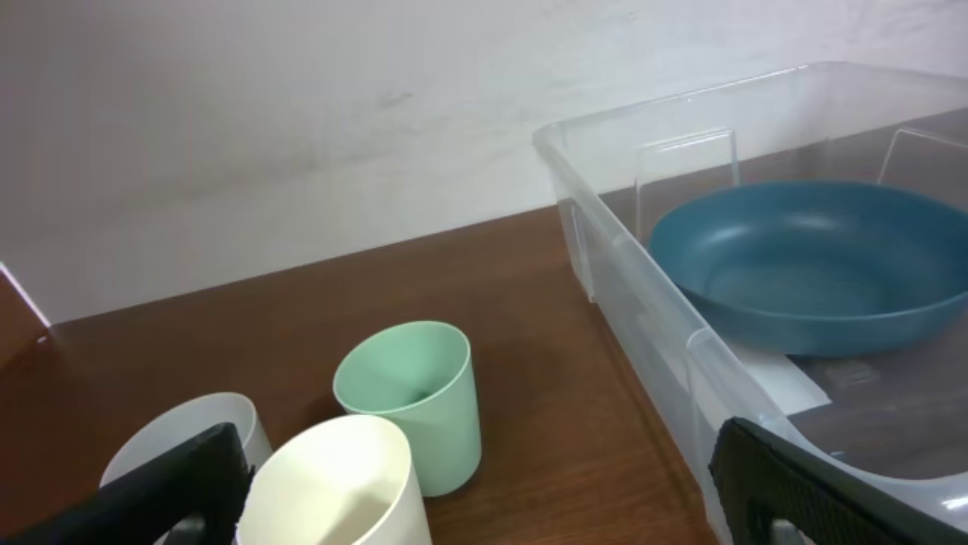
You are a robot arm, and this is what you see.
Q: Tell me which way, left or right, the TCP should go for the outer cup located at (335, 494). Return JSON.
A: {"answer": "left"}
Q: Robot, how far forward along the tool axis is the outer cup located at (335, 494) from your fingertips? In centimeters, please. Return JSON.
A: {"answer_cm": 10.7}
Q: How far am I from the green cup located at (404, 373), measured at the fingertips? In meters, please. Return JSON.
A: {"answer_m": 0.232}
